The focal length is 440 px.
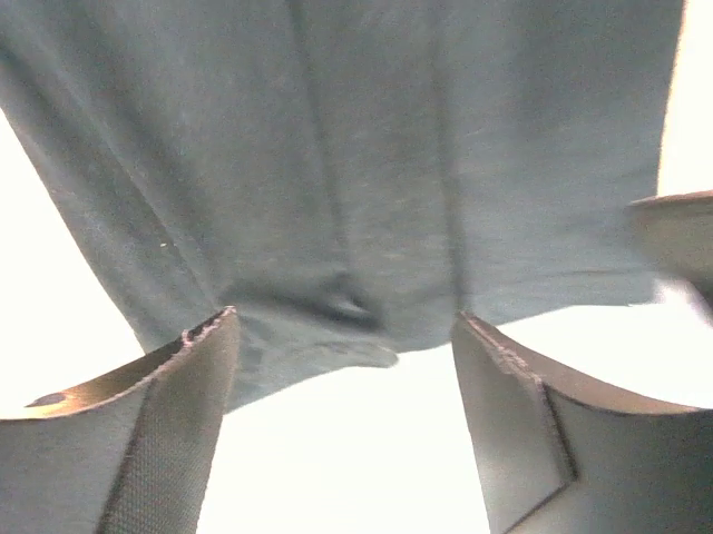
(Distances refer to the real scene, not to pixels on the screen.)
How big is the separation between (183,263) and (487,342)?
0.502ft

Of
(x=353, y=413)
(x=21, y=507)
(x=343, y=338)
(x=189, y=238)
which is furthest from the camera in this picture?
(x=353, y=413)

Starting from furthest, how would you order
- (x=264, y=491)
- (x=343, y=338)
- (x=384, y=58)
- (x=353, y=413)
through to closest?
(x=264, y=491), (x=353, y=413), (x=343, y=338), (x=384, y=58)

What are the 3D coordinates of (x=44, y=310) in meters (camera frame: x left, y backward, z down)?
(0.154, -0.212, 0.020)

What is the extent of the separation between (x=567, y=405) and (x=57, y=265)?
0.22 m

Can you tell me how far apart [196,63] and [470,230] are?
0.14 m

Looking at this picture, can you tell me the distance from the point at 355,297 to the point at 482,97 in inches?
4.46

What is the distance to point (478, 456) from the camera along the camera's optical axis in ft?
0.40

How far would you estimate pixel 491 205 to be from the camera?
8.49 inches

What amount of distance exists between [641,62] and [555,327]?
140 mm

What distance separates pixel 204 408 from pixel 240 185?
11.1 centimetres

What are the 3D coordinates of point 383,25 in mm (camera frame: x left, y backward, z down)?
(-10, -173, -98)

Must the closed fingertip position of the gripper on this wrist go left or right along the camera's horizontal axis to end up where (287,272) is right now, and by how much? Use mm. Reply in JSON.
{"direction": "left", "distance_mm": 31}

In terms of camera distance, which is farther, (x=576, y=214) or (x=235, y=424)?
(x=235, y=424)

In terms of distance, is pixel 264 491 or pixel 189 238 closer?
pixel 189 238

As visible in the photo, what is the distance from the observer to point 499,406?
4.11 inches

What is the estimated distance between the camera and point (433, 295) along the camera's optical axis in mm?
236

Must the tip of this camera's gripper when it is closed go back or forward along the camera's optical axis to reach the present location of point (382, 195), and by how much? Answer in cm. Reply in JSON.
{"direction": "forward", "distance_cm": 5.7}

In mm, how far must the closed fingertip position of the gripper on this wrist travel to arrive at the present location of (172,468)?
71

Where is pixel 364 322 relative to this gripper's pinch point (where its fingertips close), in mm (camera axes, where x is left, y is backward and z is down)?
(-7, -88, 10)

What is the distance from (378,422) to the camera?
27.2cm

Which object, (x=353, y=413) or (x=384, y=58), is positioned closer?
(x=384, y=58)

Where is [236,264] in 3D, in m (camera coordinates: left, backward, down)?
(0.059, -0.213, -0.003)

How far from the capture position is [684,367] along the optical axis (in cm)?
28.0

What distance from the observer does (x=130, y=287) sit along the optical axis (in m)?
0.21

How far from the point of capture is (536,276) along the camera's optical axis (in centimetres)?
23.8

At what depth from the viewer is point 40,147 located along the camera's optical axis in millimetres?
179
